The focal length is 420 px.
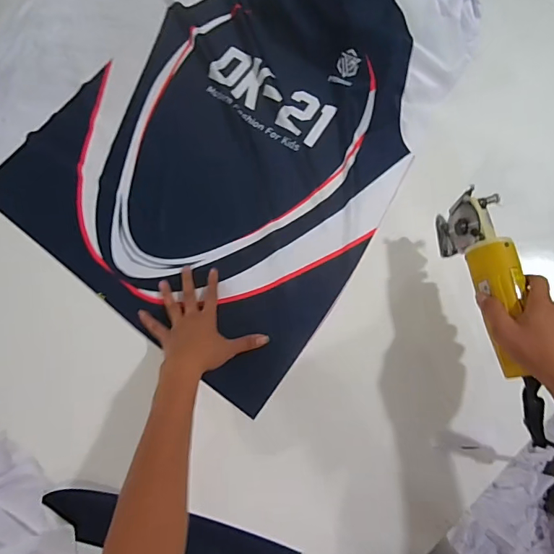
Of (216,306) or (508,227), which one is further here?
(508,227)

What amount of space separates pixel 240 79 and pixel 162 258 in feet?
1.19

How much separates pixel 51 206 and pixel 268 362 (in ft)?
1.42

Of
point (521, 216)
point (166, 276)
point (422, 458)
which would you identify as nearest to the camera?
point (422, 458)

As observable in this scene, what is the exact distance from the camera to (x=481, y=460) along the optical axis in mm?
583

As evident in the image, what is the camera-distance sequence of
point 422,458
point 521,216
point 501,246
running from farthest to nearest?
1. point 521,216
2. point 422,458
3. point 501,246

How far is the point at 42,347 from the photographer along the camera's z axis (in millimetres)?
729

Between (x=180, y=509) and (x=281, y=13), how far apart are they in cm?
83.0

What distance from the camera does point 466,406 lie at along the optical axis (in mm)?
608

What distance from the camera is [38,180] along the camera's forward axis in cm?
70.1

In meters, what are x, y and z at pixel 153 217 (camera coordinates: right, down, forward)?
(-0.202, -0.099, 0.690)

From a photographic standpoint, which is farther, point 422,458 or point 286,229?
point 286,229

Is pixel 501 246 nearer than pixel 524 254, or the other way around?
pixel 501 246

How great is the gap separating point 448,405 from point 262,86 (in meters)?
0.62

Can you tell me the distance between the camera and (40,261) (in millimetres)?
735

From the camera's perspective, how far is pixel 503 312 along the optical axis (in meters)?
0.49

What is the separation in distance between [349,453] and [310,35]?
719 millimetres

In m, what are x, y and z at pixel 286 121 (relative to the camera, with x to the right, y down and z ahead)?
(0.017, -0.277, 0.732)

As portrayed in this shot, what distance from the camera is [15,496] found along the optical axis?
56.2cm

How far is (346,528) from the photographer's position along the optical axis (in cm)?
57.4

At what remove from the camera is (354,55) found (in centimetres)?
72.8

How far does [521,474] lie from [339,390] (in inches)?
41.72

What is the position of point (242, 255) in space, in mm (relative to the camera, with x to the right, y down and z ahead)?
(-54, -36, 667)
